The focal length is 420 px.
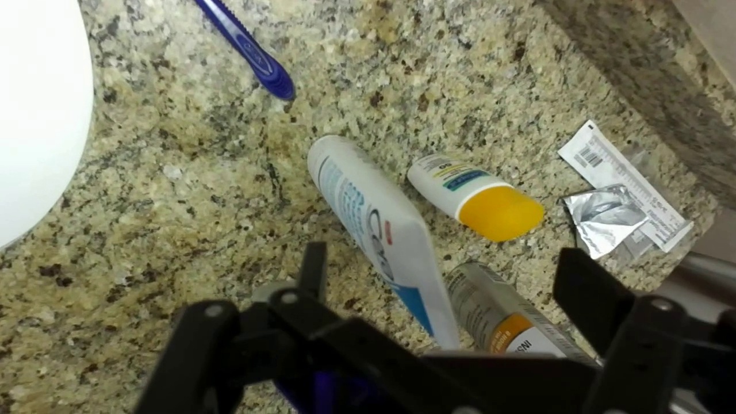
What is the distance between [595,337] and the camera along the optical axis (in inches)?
5.21

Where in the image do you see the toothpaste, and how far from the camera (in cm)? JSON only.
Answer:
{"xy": [374, 226], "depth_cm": 15.2}

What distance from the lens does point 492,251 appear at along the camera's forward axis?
37.6cm

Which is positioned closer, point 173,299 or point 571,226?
point 173,299

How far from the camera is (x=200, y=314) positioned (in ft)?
0.34

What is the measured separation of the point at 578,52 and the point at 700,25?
0.280 feet

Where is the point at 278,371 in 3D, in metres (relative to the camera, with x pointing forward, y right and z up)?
(0.115, -0.024, -0.044)

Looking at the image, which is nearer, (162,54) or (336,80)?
(162,54)

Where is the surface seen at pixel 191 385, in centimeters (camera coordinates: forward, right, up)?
(8.3, -3.5, -3.5)

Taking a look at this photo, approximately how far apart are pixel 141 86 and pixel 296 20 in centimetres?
10.3

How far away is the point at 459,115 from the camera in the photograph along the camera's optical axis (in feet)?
1.05

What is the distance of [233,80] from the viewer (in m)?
0.27

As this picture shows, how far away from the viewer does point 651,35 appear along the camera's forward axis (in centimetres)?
25.6

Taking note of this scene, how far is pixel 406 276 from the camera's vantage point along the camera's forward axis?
0.474 ft

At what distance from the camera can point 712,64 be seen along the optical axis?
268 mm

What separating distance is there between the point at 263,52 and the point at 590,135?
268 mm

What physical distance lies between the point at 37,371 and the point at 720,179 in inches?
22.94
